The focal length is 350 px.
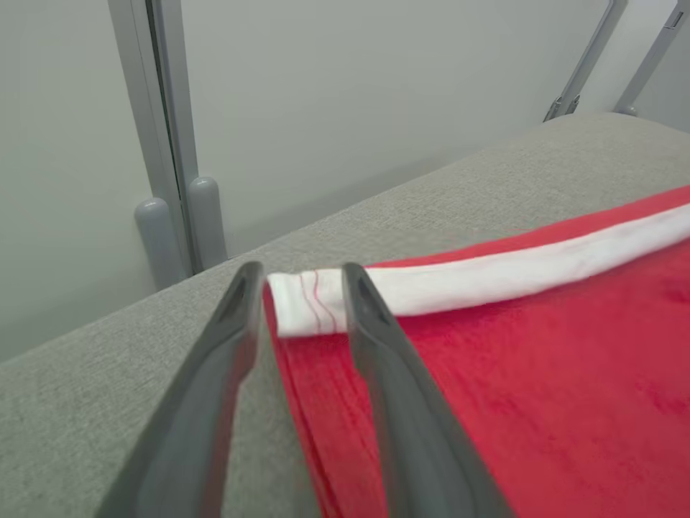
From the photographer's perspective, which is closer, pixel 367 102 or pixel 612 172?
pixel 612 172

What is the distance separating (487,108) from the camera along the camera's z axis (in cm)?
68.5

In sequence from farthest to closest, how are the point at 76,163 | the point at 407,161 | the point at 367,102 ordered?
1. the point at 407,161
2. the point at 367,102
3. the point at 76,163

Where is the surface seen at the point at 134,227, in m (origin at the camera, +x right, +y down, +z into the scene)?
(-0.243, -0.036, 0.382)

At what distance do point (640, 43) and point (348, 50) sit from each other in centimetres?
81.5

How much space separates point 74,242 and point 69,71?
173mm

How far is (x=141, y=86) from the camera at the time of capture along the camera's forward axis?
0.304 metres

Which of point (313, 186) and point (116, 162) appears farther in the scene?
point (313, 186)

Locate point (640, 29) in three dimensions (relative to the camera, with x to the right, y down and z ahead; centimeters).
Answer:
(66.8, -51.7, 79.6)

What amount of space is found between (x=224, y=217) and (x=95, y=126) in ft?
0.663

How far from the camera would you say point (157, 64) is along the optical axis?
308 mm

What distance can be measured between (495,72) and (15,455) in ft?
2.486

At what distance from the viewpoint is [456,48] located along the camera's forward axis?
54.2 cm

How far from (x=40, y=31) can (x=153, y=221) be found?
0.660 ft

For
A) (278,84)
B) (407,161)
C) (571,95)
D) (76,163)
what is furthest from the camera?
(571,95)

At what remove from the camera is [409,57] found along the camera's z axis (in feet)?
1.636

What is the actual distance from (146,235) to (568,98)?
3.037 feet

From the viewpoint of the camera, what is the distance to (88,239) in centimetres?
35.4

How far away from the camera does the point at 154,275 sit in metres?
0.434

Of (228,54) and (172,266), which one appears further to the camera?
(172,266)

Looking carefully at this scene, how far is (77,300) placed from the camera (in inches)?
15.27

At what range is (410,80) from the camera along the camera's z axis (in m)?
0.526

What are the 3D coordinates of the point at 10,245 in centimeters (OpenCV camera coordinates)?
(-32.6, -1.2, 30.6)
